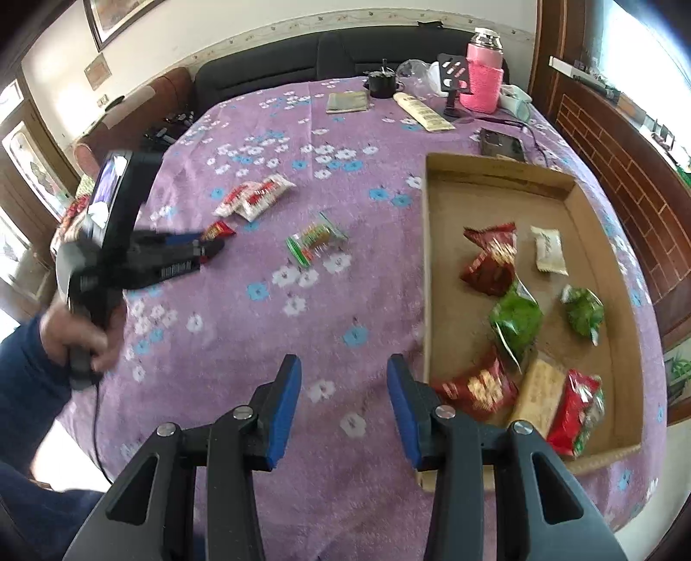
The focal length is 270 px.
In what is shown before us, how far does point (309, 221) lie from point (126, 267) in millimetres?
191

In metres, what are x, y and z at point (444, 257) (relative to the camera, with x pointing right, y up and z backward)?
(0.090, 0.031, -0.229)

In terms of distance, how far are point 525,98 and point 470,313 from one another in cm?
61.9

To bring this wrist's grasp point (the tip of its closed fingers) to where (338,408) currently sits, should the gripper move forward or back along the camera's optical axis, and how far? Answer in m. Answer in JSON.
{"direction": "forward", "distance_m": 0.053}

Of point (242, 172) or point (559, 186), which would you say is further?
point (242, 172)

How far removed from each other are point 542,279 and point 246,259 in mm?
298

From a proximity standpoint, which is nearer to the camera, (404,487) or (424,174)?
(404,487)

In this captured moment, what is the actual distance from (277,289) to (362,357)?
102 millimetres

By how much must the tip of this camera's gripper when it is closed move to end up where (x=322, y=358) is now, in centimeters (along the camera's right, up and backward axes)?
(-1.8, -1.6, -7.5)

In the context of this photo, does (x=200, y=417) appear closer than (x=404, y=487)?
No

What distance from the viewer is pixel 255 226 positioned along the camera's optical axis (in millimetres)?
288

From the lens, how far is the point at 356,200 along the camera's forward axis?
28.8cm

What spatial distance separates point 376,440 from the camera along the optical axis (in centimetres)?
16.8

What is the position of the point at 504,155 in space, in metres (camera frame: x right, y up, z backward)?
(0.230, 0.196, -0.295)

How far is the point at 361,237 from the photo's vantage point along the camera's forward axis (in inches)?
10.24

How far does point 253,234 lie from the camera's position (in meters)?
0.28

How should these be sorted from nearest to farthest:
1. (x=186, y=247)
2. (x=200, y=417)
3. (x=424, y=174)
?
1. (x=200, y=417)
2. (x=186, y=247)
3. (x=424, y=174)

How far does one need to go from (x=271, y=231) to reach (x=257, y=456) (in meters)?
0.25

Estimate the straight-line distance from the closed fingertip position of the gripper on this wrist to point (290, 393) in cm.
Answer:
4.0

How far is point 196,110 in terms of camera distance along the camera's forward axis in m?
1.22

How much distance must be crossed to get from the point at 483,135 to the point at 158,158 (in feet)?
1.39

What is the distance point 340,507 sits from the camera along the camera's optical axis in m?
0.14

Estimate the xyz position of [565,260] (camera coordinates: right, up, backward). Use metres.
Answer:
(0.230, 0.032, -0.204)

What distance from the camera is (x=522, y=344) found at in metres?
0.15

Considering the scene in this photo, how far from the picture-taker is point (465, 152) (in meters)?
0.32

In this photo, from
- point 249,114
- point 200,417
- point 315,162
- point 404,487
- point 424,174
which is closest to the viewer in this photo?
point 404,487

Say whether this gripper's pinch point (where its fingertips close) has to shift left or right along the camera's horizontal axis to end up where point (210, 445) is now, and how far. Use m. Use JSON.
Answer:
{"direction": "left", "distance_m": 0.039}
